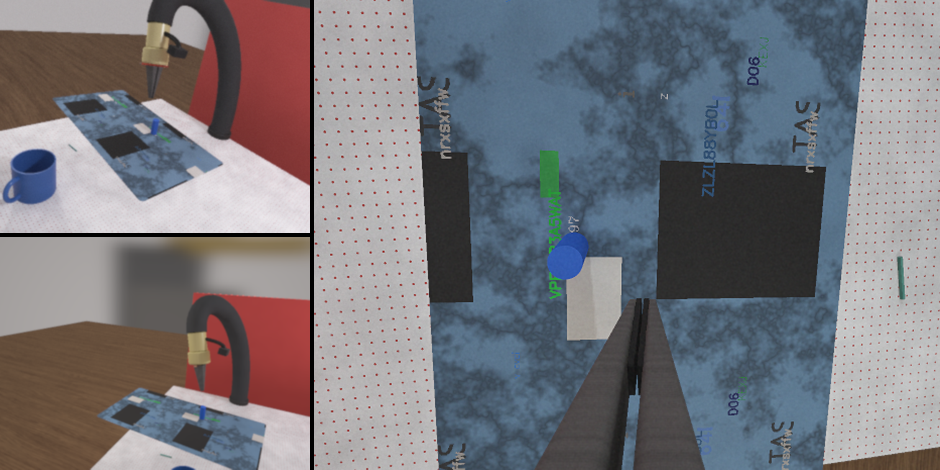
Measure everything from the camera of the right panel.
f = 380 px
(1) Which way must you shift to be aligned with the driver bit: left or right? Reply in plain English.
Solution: Right, as far as I can tell.
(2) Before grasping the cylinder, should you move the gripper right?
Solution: no
